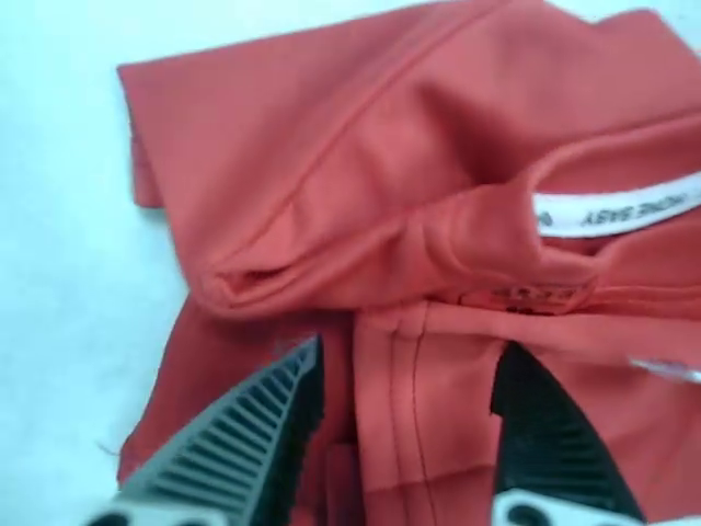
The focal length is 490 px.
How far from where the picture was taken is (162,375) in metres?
0.156

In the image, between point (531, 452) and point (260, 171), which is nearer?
point (531, 452)

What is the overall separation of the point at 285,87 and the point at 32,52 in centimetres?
6.8

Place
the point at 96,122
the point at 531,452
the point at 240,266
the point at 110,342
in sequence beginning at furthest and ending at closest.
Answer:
the point at 110,342 > the point at 96,122 > the point at 240,266 > the point at 531,452

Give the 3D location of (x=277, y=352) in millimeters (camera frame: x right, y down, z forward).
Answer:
(-21, 26, 143)

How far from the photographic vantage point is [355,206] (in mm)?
116

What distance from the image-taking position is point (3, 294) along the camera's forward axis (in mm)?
152

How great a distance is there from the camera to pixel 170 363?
154mm

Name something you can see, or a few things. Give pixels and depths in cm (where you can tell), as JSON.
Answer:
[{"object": "white collar label", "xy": [619, 209]}, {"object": "red shirt", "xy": [362, 144], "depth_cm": 11.3}]

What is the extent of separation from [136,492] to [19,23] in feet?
0.397

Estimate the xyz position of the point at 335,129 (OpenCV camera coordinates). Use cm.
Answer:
(-0.4, -3.1, 11.3)

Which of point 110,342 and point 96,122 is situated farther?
point 110,342

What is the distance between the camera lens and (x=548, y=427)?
9.3cm

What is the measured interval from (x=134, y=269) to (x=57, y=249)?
0.075 ft

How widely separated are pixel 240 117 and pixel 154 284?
5.8 cm

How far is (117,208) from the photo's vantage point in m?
0.142

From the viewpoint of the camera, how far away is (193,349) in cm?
14.9

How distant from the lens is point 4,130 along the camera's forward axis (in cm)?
13.6
